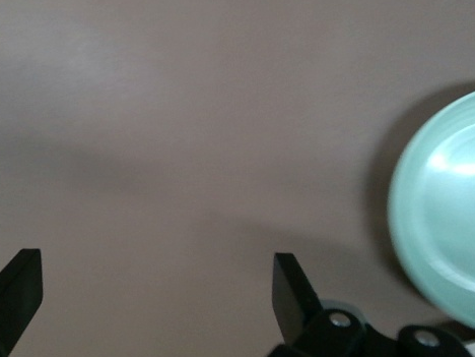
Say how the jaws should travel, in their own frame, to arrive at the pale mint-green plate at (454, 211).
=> 23.5 centimeters right, 2.5 centimeters down and 15.8 centimeters forward
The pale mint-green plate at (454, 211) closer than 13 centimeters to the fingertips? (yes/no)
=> No
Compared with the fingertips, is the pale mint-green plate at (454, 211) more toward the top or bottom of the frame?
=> Top
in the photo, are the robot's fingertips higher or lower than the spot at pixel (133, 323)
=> Higher
